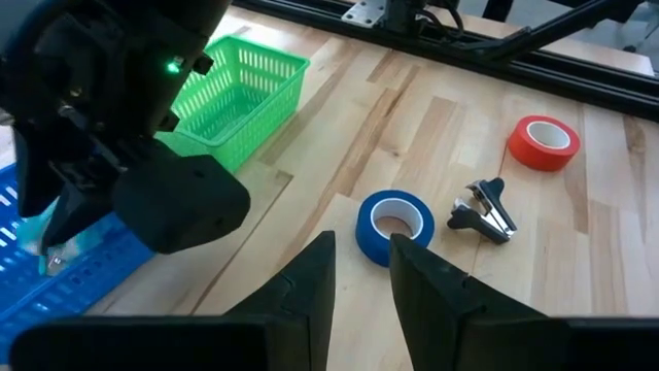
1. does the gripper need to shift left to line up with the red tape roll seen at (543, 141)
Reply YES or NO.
NO.
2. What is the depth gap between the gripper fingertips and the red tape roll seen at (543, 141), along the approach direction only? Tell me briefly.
Roughly 25.4cm ahead of the tips.
